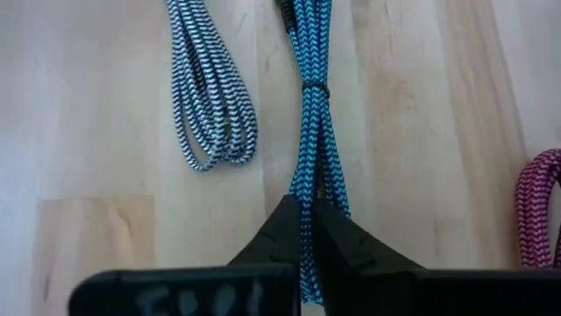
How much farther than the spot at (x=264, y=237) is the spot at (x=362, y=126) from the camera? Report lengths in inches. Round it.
2 inches
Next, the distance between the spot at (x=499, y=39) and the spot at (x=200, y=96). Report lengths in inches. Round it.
6 inches
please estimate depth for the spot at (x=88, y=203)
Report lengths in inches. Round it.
4 inches
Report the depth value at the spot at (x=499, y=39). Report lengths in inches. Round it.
5 inches
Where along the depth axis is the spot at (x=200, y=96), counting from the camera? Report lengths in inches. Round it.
4 inches
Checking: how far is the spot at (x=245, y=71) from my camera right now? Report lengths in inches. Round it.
5 inches
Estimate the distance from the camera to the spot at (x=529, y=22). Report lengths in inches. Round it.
6 inches
